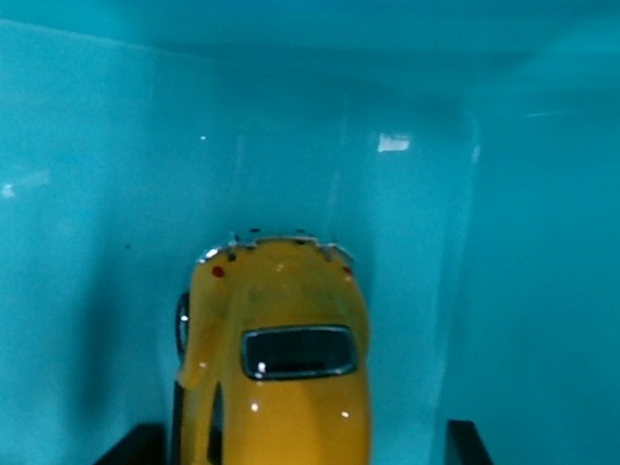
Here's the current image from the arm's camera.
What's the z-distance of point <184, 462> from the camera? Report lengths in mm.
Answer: around 123 millimeters
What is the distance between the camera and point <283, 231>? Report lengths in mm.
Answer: around 149 millimeters
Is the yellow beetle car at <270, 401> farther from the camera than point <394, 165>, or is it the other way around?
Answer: point <394, 165>
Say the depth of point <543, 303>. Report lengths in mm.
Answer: around 144 millimeters
